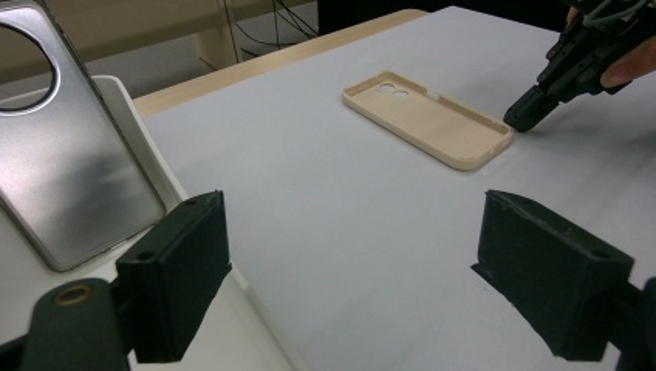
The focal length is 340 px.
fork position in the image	not in view
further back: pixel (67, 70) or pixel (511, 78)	pixel (511, 78)
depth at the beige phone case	0.35m
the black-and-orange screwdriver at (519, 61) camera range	no black-and-orange screwdriver in this image
